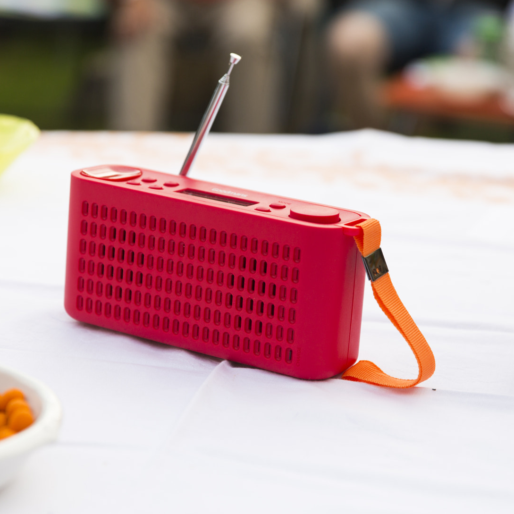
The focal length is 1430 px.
The range from the camera to the radio speaker grille at (189,282) is 69.8 cm.
The picture puts the orange carrying strap at (393,315) at a depth of 68.4 cm.
Measured in 3D, the distance from the orange carrying strap at (393,315) to the red dab radio at (227,268) is 8.3 cm.
The range from the camera to the red dab radio at (227,268) is 68.4 cm.
